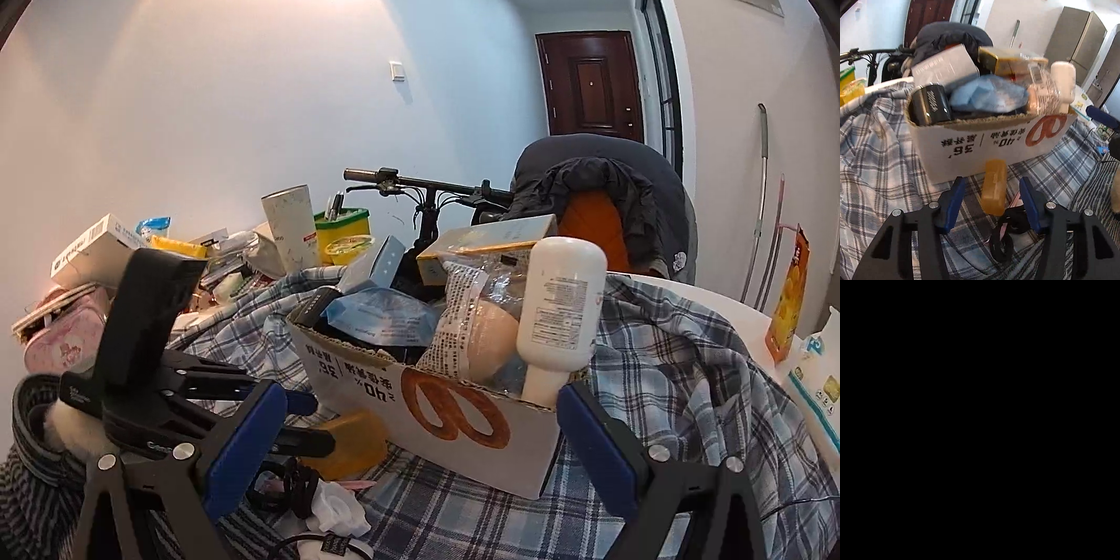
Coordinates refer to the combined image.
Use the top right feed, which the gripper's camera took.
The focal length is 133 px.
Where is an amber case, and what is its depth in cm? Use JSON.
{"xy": [994, 186], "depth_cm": 12.5}
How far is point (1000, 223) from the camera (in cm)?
12.2
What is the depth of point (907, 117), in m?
0.080
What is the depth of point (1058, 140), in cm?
20.2
